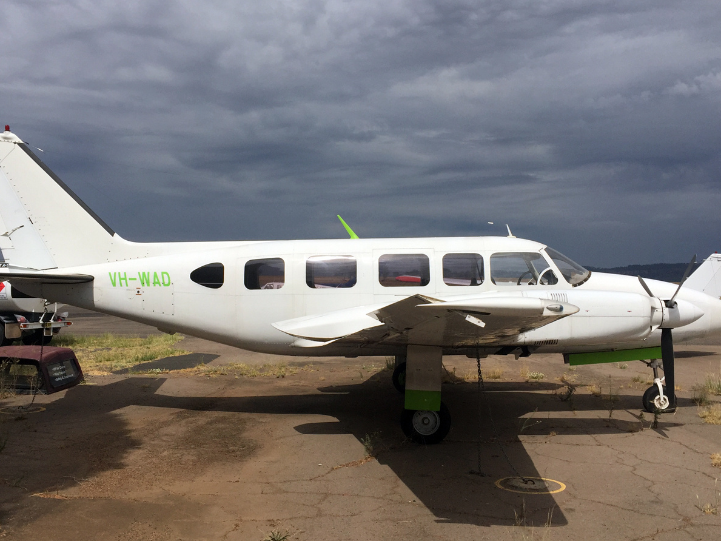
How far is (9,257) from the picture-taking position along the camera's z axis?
33.1 ft

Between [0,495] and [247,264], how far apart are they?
15.9 ft

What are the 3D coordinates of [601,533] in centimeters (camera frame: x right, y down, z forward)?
(217, 237, 487)

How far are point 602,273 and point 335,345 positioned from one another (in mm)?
5104

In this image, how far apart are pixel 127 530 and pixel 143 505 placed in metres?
0.66

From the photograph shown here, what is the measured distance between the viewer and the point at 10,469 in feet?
21.3

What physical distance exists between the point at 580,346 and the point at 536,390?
2771 millimetres

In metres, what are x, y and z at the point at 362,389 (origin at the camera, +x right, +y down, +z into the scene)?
(0.04, 2.56, 11.56)

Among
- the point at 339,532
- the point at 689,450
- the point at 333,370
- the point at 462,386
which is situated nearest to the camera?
the point at 339,532

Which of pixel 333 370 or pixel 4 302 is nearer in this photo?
pixel 333 370

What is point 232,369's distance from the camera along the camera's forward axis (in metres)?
13.9

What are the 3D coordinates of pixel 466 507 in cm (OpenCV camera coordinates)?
(108, 241, 547)

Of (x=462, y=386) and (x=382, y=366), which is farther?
(x=382, y=366)

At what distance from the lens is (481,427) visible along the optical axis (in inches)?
336

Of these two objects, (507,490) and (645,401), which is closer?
(507,490)

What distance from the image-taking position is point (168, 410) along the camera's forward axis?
9651 mm

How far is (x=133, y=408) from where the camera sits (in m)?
9.76

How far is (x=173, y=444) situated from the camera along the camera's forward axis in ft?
25.3

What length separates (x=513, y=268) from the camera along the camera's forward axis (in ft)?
30.2

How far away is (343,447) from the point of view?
7.55 m

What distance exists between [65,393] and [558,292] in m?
9.69

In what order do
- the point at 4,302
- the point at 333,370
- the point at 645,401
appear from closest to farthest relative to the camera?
the point at 645,401, the point at 333,370, the point at 4,302

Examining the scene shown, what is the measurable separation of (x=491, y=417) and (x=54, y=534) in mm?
6011
